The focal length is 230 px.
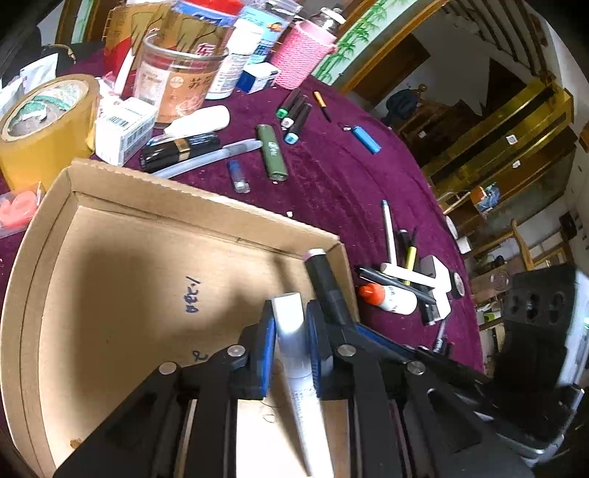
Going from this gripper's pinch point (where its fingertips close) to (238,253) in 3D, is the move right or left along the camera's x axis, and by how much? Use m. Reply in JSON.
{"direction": "left", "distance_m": 0.039}

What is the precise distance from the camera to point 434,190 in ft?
6.214

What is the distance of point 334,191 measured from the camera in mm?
266

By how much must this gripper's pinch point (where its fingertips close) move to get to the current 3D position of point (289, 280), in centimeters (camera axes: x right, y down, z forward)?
(-0.2, -1.0, 4.0)

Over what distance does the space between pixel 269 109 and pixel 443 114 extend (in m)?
3.756

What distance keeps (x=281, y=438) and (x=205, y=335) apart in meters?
0.085

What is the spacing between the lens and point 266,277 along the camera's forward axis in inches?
6.36

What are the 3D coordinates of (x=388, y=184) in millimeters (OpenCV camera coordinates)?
(182, -120, 392)

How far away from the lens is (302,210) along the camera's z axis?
0.221m

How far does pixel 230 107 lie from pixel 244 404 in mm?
303

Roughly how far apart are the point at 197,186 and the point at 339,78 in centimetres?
132.3

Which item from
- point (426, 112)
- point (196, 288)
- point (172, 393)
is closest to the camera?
point (172, 393)

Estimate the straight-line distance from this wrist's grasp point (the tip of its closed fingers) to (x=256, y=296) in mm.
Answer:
32

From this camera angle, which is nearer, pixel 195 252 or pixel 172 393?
pixel 172 393

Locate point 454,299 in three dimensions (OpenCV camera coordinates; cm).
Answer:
(32.2, 10.3, 36.1)

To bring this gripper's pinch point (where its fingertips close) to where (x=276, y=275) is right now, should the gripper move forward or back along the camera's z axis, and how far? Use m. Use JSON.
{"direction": "forward", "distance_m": 0.036}

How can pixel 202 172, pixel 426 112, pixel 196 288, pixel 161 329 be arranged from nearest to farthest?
pixel 161 329, pixel 196 288, pixel 202 172, pixel 426 112

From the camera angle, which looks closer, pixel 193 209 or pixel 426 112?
pixel 193 209

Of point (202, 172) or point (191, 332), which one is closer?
point (191, 332)

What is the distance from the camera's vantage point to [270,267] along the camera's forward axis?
167mm

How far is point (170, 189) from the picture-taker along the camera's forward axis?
112 millimetres

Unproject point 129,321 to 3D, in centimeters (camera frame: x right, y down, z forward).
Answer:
(-9.2, 4.2, 9.8)

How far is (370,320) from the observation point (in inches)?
8.15

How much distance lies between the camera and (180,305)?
12.0 cm

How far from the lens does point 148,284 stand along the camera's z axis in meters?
0.114

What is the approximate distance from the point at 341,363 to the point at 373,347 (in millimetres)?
38

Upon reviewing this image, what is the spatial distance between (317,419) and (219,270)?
0.375 ft
